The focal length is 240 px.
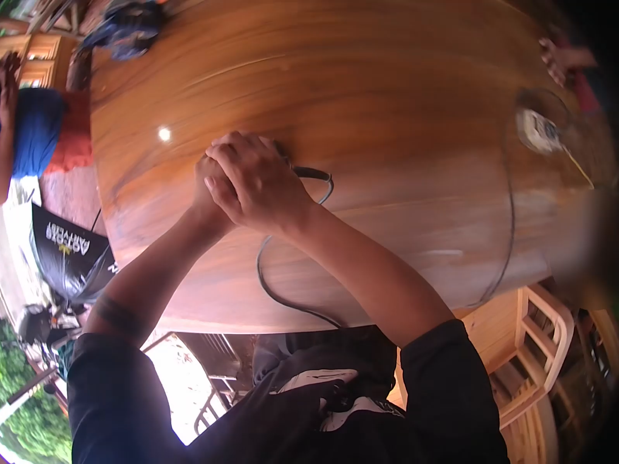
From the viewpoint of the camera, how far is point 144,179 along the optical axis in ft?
1.358

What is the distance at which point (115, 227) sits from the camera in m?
0.440

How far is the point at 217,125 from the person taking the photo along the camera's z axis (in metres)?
0.385

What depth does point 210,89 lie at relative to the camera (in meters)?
0.359

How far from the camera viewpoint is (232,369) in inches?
44.14

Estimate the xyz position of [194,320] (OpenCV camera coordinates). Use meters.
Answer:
(-0.262, 0.205, 0.479)

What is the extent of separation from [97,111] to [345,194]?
25.66 inches

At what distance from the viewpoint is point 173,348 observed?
1066 mm

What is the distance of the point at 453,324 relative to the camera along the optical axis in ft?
0.717

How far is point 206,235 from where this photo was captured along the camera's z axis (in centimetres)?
24.6

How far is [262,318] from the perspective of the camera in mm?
463

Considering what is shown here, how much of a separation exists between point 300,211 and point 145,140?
1.323 feet

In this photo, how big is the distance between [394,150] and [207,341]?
4.582ft

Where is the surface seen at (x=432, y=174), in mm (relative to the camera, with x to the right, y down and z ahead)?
(224, -104, 382)

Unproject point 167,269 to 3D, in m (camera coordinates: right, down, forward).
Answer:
(-0.150, 0.040, 0.220)

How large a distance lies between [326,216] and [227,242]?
0.259 meters

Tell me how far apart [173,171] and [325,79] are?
1.115ft
